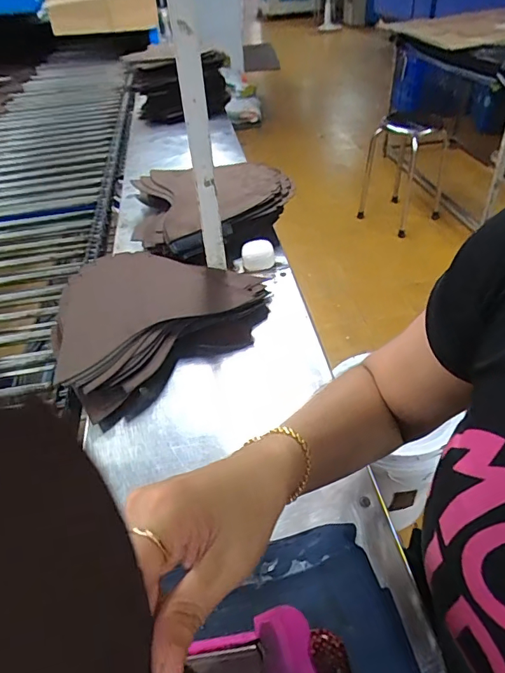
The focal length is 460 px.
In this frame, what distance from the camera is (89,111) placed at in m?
1.456

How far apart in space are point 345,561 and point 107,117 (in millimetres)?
1507

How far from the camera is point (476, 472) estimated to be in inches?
9.45

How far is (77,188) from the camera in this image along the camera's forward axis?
1.046 m

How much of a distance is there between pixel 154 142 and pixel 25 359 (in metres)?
0.834

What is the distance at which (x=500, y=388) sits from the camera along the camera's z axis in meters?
0.240

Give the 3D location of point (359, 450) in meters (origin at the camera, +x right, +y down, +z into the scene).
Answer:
(0.083, 0.088, 0.358)

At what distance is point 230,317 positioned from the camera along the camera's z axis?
620 millimetres

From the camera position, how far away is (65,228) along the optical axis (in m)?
0.930

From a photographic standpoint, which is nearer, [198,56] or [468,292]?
[468,292]

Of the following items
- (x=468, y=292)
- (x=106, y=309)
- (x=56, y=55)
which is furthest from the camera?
(x=56, y=55)

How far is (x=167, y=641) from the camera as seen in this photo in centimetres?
18.6

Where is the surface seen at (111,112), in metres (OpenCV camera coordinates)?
(-0.462, -0.734, 1.513)

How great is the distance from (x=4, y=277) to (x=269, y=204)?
1.575 feet

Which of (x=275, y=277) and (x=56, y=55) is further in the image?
(x=56, y=55)

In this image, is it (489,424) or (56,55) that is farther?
(56,55)

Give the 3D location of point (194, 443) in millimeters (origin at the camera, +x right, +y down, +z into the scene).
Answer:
(-62, 116, 499)

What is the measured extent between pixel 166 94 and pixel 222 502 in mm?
1331

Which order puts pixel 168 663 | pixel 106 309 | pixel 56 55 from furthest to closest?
pixel 56 55 → pixel 106 309 → pixel 168 663

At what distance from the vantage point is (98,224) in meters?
0.940

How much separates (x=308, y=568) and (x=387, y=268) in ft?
5.962

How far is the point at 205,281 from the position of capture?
654mm

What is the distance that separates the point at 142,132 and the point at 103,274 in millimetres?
811
